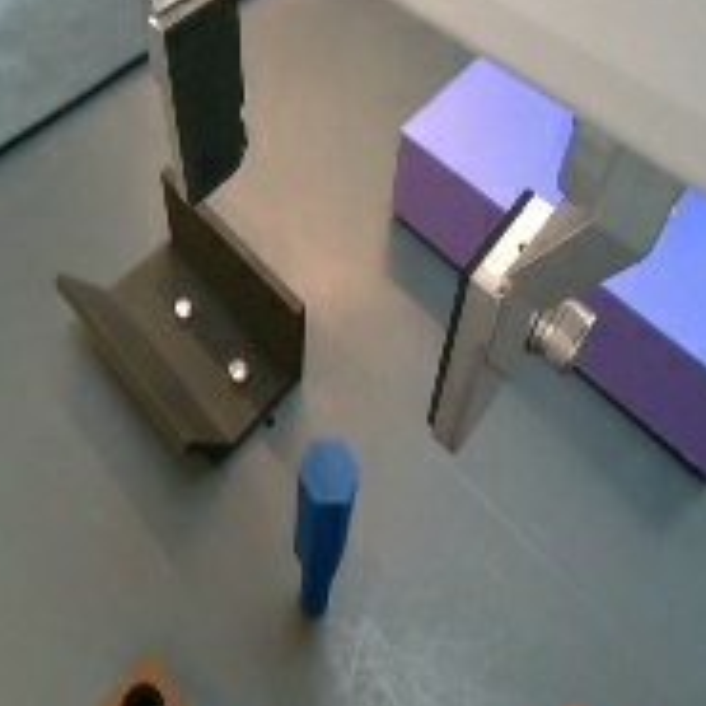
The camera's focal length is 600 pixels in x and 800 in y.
**Is the spot at 555,127 less than 0.2 meters away from where the picture was taken?**
nope

**Okay, the spot at 1,28 versus the dark fixture at 188,326: which one's closer to the camera?**
dark fixture at 188,326

**If I drew a straight line from the spot at 555,127 to the dark fixture at 188,326, how long would it be (meters)? Number only.**
0.248

**So how far away from us is the spot at 520,669 in this picture (meters)? Number only.**
0.289

**the depth at the spot at 681,524 (meters)? Number only.**
0.334

**Estimate depth: the spot at 551,551. I need it in meters. Number only.**
0.320

**Less than 0.8 meters from the camera: is that where the spot at 177,402 is?**
yep

